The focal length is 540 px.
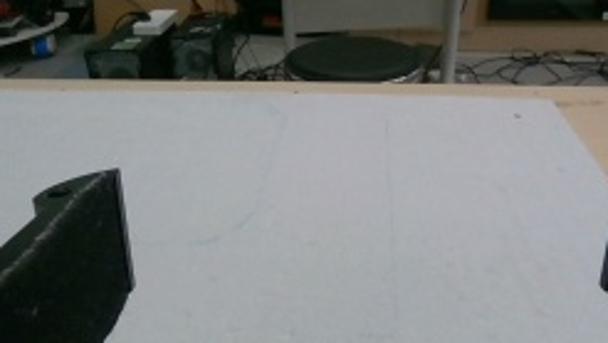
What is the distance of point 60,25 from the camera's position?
2824 mm

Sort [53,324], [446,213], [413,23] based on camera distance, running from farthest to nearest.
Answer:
[413,23]
[446,213]
[53,324]

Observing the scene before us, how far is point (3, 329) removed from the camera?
2.33 inches

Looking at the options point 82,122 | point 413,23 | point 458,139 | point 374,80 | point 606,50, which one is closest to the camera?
point 458,139

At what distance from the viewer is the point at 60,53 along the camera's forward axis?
279.8cm

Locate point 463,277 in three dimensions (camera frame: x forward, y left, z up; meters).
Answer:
(0.237, -0.071, -0.047)

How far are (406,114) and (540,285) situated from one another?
0.608ft

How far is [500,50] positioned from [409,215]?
8.605 ft

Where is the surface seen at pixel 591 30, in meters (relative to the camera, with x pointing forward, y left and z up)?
(2.539, -1.377, 0.673)

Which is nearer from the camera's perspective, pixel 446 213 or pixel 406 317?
pixel 406 317

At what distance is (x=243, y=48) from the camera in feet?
9.053

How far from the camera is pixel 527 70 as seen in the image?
2.462 m

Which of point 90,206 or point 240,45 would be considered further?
point 240,45

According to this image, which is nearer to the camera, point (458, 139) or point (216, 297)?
point (216, 297)

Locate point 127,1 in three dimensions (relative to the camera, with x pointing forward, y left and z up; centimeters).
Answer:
(253.9, 83.5, 80.7)

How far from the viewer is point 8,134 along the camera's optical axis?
381 mm

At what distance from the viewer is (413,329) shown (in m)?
0.210

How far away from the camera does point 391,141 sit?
0.355m

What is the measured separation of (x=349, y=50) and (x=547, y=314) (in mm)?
1115

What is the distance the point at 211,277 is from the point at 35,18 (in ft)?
9.968

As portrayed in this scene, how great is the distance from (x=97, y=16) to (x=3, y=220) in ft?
8.423

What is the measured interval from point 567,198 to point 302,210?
0.145 meters

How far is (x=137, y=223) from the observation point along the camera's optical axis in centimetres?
28.1
